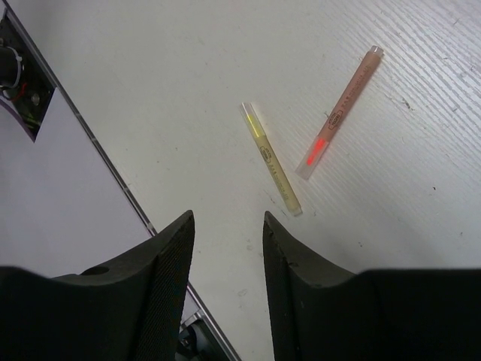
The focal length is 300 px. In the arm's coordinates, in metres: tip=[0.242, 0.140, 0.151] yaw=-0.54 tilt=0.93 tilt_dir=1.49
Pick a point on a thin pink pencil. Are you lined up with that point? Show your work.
Thin pink pencil: at (340, 113)
Going straight down, the gripper lands at: (311, 192)
Offset right in the image: about 0.025 m
Offset up in the image: about 0.069 m
Image right, in the arm's axes = (cos(yaw), sin(yaw)) = (cos(-0.54), sin(-0.54)) = (0.858, -0.514)
Image up, in the arm's axes = (-sin(yaw), cos(yaw)) = (0.514, 0.858)
Move = offset right * image right + offset up * image up = 0.025 * (0.858, -0.514) + 0.069 * (0.514, 0.858) = (0.057, 0.046) m
New position = tip + move = (0.242, 0.140) + (0.057, 0.046) = (0.299, 0.186) m
Distance to move = sqrt(0.057^2 + 0.046^2) = 0.073 m
Lined up (within 0.02 m)? 0.073 >= 0.02, so no
